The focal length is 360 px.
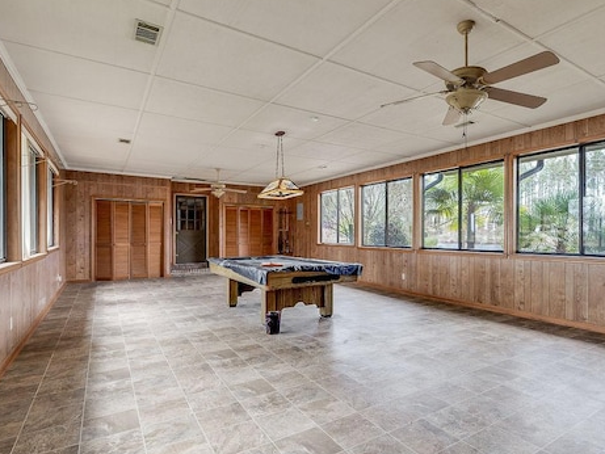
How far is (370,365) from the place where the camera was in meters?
3.35

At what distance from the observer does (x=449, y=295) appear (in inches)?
246

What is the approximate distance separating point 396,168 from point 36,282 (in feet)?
21.0

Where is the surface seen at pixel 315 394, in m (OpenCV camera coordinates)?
(0.11, 1.30, 2.80)

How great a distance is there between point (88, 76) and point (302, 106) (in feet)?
7.09

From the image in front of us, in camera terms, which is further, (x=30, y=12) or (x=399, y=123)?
(x=399, y=123)

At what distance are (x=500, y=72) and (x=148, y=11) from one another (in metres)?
2.46

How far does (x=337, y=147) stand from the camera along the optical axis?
6.50 m

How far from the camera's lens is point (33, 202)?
5.42 m

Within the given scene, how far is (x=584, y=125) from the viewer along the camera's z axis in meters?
4.43

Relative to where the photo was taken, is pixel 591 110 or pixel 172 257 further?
pixel 172 257

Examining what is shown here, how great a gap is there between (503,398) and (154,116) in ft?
16.6

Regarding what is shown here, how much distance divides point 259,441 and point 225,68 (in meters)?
3.10

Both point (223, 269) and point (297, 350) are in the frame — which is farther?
point (223, 269)

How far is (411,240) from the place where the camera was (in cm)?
732

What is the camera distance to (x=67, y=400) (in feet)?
9.34

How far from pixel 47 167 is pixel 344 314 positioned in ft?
16.4

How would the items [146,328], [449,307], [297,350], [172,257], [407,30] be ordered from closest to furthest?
[407,30] < [297,350] < [146,328] < [449,307] < [172,257]

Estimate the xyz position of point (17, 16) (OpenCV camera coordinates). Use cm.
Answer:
(-200, -149, 291)

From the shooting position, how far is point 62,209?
8859 millimetres

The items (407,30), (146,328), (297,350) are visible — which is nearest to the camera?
(407,30)

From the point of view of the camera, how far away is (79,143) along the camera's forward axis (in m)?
6.81

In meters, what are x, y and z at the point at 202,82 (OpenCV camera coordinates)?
(-0.98, -1.46, 3.88)
